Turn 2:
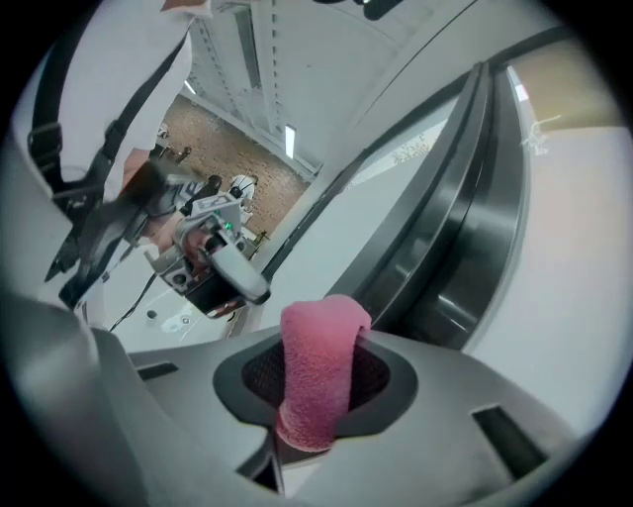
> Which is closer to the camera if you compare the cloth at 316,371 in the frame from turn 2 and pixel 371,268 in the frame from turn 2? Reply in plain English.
The closer one is the cloth at 316,371 in the frame from turn 2.
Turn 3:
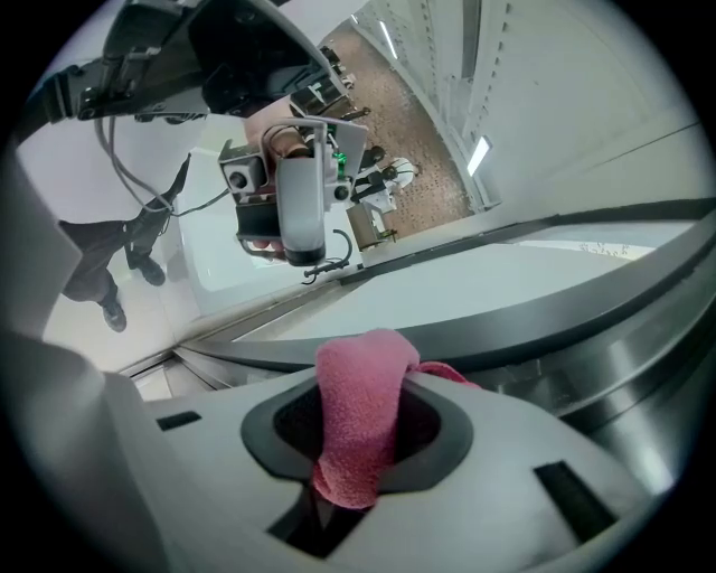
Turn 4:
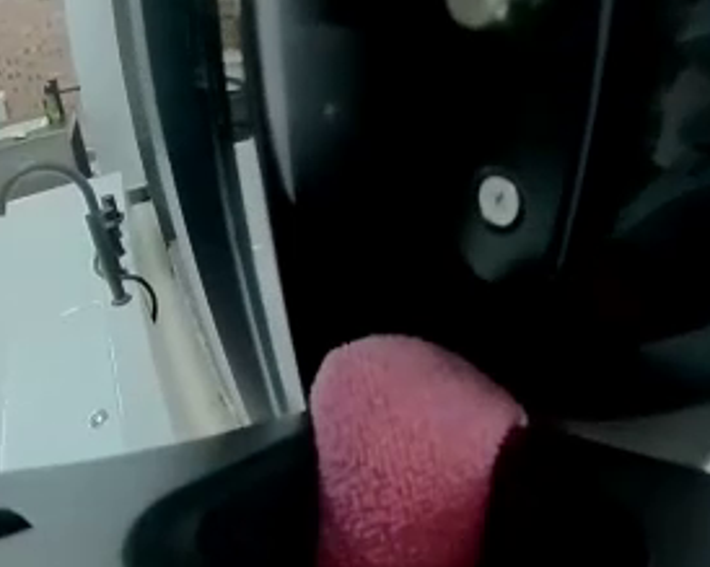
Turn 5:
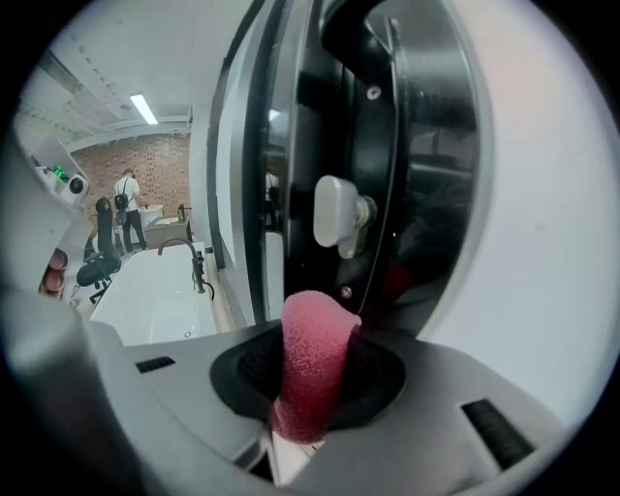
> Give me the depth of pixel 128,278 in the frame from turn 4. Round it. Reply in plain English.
About 77 cm from the camera.
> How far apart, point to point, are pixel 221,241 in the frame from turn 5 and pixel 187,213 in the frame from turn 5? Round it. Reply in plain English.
That's roughly 62 cm.
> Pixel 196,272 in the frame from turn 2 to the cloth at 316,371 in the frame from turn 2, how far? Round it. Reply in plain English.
~20 cm
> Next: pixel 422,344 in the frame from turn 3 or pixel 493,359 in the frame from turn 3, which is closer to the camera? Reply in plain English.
The nearer one is pixel 493,359 in the frame from turn 3.
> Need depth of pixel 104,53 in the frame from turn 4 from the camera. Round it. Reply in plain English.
Estimated at 177 cm.
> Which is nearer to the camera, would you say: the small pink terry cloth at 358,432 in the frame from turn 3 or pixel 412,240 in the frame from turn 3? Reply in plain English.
The small pink terry cloth at 358,432 in the frame from turn 3 sits closer.
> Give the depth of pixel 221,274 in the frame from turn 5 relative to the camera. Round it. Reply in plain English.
147 cm, roughly.
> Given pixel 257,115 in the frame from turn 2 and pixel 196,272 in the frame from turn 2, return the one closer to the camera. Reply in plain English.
It looks like pixel 196,272 in the frame from turn 2 is nearer.
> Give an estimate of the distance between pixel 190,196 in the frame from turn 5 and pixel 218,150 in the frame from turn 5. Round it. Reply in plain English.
Looks like 126 cm.
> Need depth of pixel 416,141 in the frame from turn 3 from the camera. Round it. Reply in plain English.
Close to 299 cm.
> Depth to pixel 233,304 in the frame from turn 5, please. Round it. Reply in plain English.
Estimated at 109 cm.
